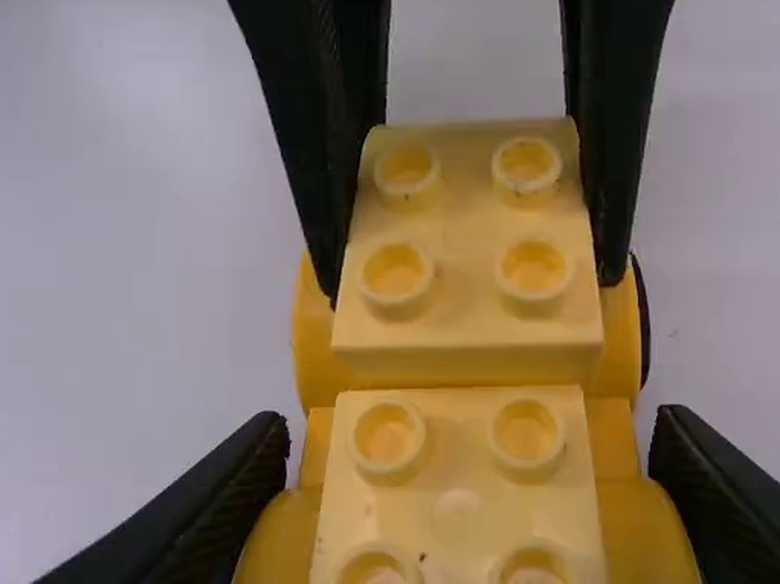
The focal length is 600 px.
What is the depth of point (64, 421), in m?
0.12
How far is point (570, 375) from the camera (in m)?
0.08
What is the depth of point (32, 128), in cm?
18.7
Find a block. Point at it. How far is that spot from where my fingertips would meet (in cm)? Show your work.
Where the fingertips would meet: pixel (479, 444), depth ~ 9.5 cm
Block: pixel (458, 485), depth ~ 7.0 cm
Forward = object depth - fingertip depth = 7.0 - 9.5 = -2.5 cm
Right of the fingertips ~ -0.3 cm
Down from the fingertips ~ -0.4 cm
Straight-line distance = sqrt(forward**2 + right**2 + down**2) = sqrt((-2.5)**2 + (-0.3)**2 + (-0.4)**2) = 2.5 cm
